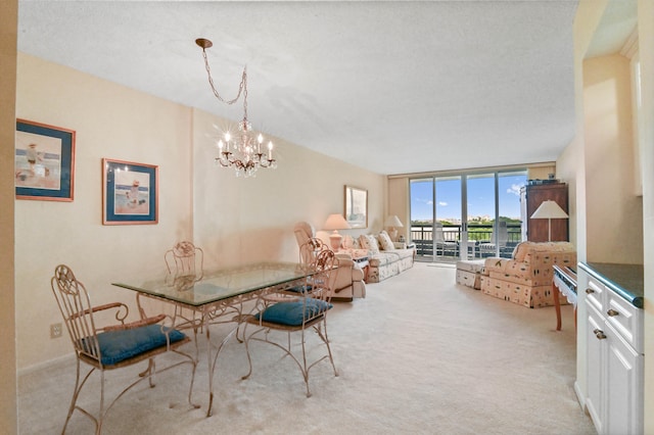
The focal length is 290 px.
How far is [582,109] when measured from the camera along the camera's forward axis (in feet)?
5.94

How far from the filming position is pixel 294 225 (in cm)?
509

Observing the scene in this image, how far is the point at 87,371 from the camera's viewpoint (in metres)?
2.38

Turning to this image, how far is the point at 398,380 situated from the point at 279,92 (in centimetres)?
287

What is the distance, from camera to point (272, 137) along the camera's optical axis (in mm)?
4668

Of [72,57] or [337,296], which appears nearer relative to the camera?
[72,57]

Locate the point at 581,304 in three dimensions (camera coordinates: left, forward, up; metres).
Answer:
(-1.63, 1.88, -0.56)

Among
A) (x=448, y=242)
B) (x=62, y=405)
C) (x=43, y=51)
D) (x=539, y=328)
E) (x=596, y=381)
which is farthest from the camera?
(x=448, y=242)

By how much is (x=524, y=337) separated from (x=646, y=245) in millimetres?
2322

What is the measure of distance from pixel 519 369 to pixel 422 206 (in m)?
6.38

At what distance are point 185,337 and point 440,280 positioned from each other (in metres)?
4.99

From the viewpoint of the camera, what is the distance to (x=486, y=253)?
298 inches

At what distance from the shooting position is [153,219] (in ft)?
10.4

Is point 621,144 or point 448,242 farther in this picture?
point 448,242

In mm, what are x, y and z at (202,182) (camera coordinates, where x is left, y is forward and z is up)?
(1524, 3607, 433)

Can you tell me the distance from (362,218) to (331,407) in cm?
583

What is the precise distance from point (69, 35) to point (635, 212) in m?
3.90

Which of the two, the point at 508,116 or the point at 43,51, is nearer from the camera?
the point at 43,51

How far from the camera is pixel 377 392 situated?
2014 mm

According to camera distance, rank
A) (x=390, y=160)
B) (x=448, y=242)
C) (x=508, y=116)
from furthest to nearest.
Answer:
(x=448, y=242) > (x=390, y=160) > (x=508, y=116)

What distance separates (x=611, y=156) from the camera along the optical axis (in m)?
1.74

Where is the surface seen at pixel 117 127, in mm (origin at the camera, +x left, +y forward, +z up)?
(2066, 2891, 890)

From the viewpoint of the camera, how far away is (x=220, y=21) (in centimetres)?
197
